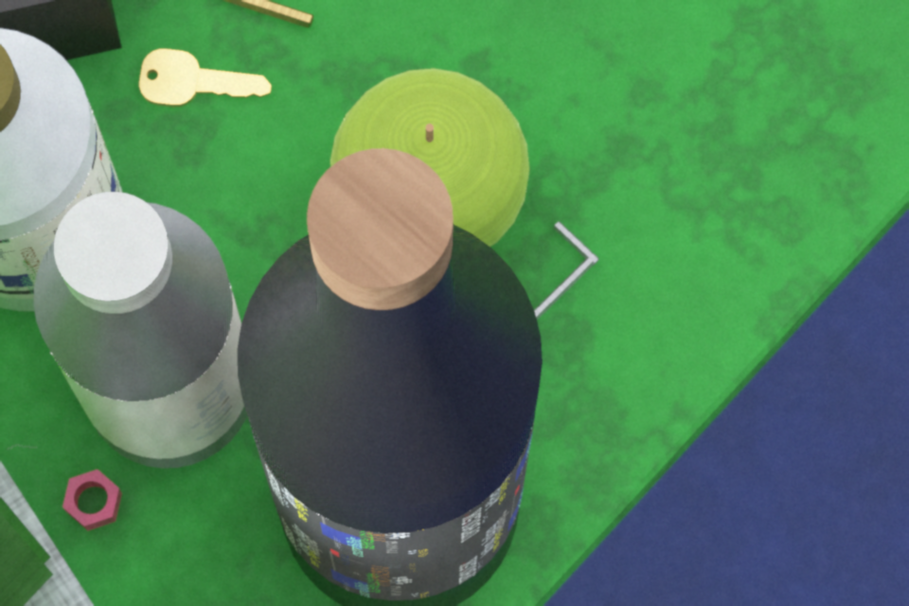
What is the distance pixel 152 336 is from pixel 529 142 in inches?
7.61

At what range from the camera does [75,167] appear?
74.8 centimetres

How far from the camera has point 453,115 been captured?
0.792 m

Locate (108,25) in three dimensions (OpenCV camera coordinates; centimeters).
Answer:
(-11.3, -9.1, 83.6)

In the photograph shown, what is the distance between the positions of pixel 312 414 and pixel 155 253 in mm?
92

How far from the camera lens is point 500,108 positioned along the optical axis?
31.65 inches

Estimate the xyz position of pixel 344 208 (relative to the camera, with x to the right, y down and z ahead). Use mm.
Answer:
(-23, -19, 527)

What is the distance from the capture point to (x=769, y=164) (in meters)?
0.848

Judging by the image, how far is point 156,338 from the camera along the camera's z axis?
27.67 inches

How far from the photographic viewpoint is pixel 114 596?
2.652ft

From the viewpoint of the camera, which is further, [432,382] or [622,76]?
[622,76]

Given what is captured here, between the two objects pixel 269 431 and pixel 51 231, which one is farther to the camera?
pixel 51 231

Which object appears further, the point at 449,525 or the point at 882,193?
the point at 882,193

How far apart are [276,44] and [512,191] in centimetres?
11.0

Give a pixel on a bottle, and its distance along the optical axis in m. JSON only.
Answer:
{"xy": [391, 389], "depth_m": 0.591}

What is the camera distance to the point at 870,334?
1.729m

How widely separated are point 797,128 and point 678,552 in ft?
2.843

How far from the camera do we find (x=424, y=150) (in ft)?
2.583
